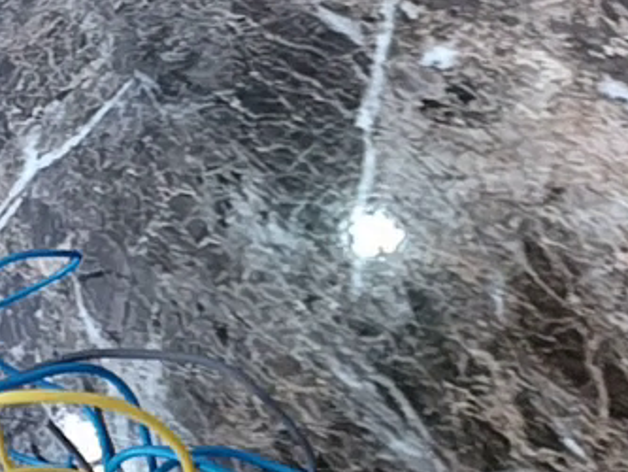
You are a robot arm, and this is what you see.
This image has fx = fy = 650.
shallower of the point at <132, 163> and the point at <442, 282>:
the point at <442, 282>
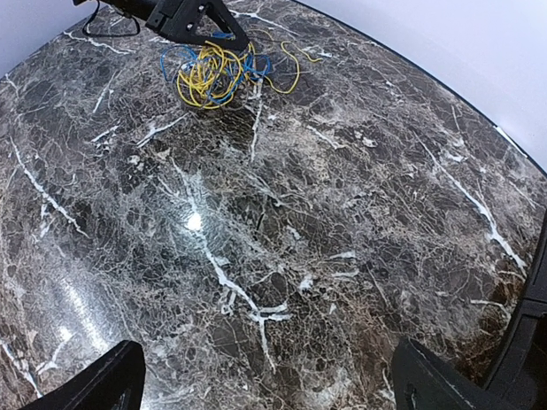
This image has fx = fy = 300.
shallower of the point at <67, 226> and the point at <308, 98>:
the point at <67, 226>
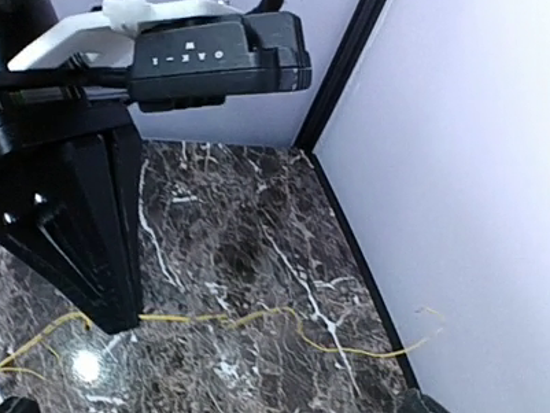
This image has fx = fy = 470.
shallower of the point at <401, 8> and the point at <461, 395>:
the point at <461, 395>
